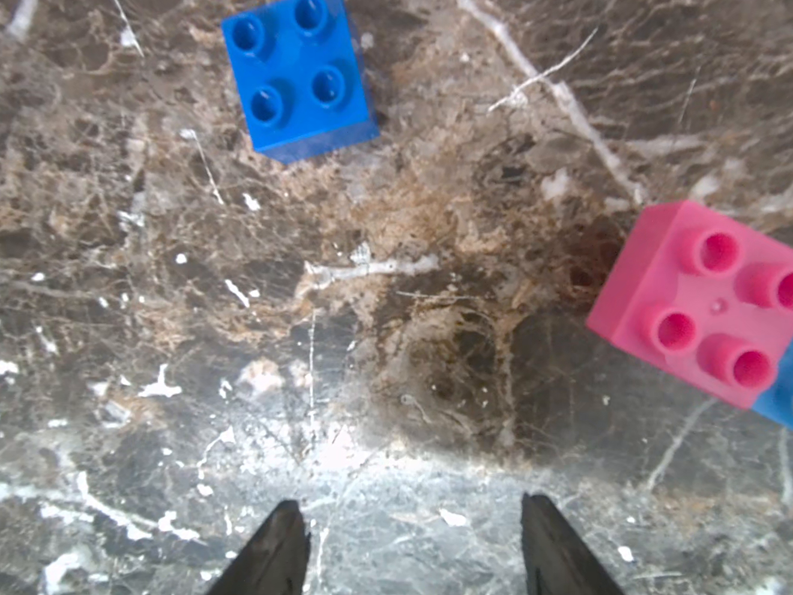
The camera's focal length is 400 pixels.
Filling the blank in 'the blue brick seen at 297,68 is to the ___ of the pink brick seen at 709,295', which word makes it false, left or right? right
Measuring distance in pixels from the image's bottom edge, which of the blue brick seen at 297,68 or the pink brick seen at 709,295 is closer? the pink brick
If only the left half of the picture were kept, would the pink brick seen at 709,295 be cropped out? yes
